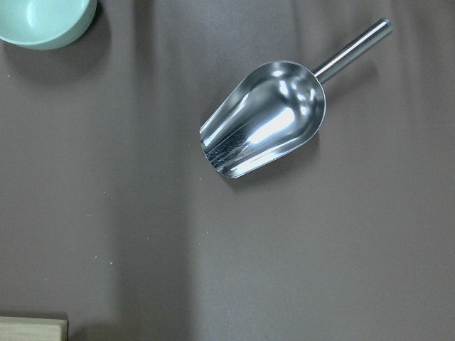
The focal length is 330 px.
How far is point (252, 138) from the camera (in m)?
0.365
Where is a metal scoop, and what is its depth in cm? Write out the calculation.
Pixel: (271, 115)
Opposite edges: (211, 163), (385, 18)
Apparent size = √((385 − 211)² + (163 − 18)²) = 226 px
True size ≈ 24.0 cm
Depth = focal length × true size / apparent size = 330 × 24.0 / 226 = 35.0 cm
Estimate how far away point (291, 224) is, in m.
0.381
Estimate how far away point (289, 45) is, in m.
0.397
